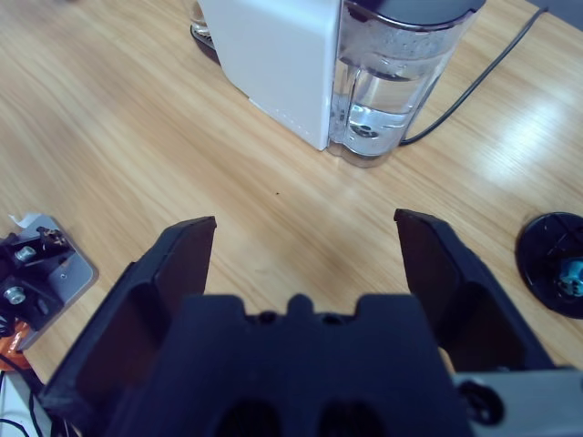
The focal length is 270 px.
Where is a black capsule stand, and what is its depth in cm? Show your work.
Pixel: (550, 251)
Opposite edges: (548, 213), (548, 308)
Span in the image = 308 - 213 = 95 px
Physical span ≈ 9.9 cm
Distance from the camera = focal length · physical span / span in the image = 270 · 9.9 / 95 = 28.1 cm
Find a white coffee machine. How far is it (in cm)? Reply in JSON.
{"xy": [272, 55], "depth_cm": 25.1}
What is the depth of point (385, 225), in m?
0.297
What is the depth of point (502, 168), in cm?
31.1
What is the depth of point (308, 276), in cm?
28.3
